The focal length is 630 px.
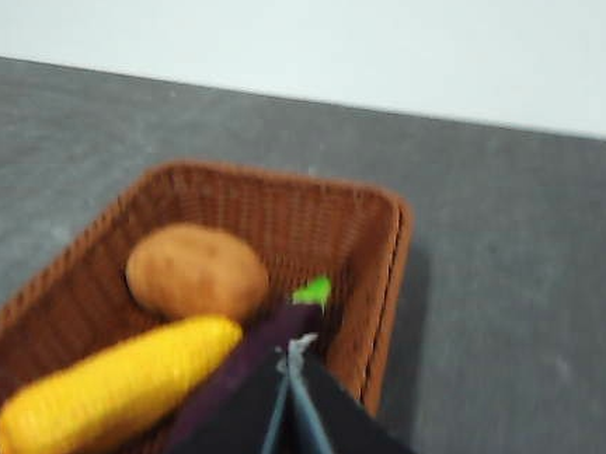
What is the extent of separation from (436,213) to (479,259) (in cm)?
7.1

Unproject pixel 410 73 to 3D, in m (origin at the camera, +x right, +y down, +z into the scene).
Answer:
(0.122, -0.175, 0.726)

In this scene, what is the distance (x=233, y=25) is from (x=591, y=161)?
1.382 feet

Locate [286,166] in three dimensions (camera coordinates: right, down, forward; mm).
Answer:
(-16, -59, 613)

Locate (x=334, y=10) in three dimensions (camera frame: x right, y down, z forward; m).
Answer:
(0.035, -0.241, 0.710)

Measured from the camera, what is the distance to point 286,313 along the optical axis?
35.5cm

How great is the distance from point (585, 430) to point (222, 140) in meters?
0.436

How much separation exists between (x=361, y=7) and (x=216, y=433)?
674 mm

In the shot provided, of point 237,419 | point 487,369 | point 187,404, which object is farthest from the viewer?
point 487,369

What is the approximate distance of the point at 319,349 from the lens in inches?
15.07

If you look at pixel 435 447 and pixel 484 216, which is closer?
pixel 435 447

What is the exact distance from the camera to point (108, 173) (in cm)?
58.0

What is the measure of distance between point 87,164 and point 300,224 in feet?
0.804

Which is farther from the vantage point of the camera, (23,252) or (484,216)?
(484,216)

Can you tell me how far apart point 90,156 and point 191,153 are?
95 millimetres

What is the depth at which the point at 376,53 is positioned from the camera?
72.3cm

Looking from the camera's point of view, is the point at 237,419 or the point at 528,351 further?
the point at 528,351

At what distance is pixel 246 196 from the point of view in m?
0.463

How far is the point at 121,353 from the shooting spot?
1.010 feet

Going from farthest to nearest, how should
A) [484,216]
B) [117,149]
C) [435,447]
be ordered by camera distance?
[117,149] > [484,216] > [435,447]

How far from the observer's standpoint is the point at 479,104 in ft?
2.384

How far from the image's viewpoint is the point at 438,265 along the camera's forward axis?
0.485m

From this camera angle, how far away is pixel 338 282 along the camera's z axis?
1.462 feet
